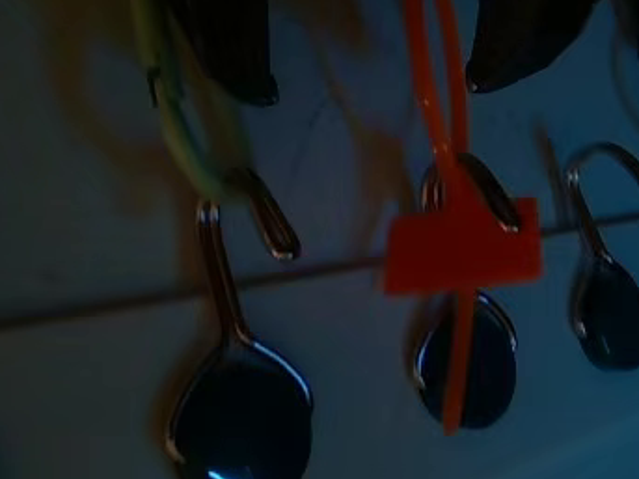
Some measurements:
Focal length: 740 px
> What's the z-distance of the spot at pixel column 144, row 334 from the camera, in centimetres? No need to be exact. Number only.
10
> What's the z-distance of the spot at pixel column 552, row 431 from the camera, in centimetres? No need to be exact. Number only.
15
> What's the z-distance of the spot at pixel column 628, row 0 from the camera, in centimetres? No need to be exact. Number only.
17
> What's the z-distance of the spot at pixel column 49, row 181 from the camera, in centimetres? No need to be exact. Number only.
10
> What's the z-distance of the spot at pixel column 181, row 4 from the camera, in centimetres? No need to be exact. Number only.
8
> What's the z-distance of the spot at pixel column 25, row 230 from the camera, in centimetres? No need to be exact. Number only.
10
